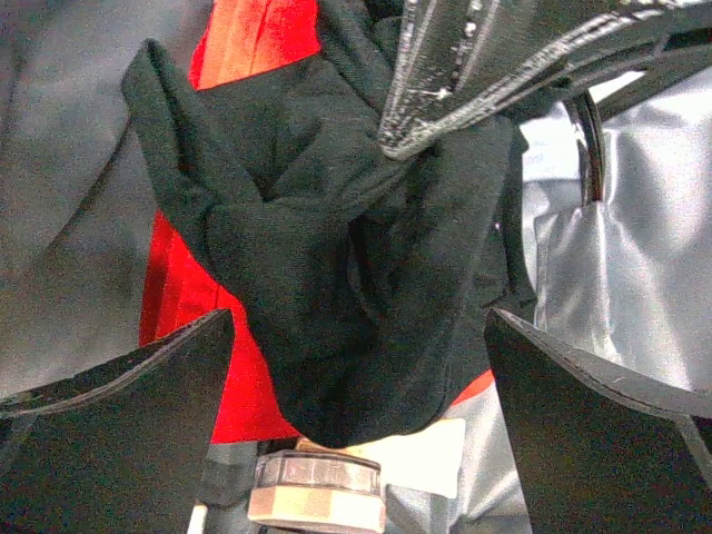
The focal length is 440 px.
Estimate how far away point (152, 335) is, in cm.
19.4
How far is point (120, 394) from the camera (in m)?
0.081
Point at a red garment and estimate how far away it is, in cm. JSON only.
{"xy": [250, 46], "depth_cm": 21.7}
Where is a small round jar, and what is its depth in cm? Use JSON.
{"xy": [317, 490], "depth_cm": 19.3}
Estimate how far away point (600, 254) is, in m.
0.359
